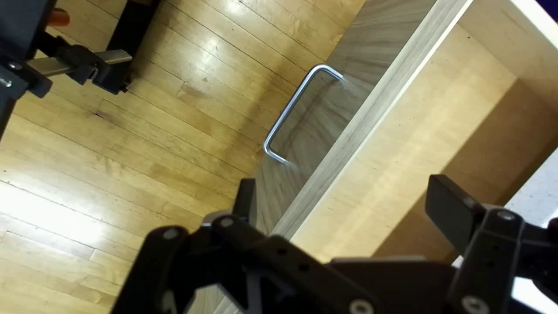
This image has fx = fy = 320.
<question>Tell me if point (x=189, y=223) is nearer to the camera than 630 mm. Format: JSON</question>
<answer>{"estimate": false}</answer>
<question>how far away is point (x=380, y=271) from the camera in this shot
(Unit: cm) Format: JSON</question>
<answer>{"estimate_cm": 9.3}</answer>
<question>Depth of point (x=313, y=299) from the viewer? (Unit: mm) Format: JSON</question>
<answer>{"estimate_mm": 74}</answer>
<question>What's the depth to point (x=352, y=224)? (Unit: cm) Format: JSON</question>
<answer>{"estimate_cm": 41.6}</answer>
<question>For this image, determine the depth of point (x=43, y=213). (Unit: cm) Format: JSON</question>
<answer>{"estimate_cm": 107.7}</answer>
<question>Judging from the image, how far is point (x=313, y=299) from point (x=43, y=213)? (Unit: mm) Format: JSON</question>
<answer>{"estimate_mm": 1297}</answer>
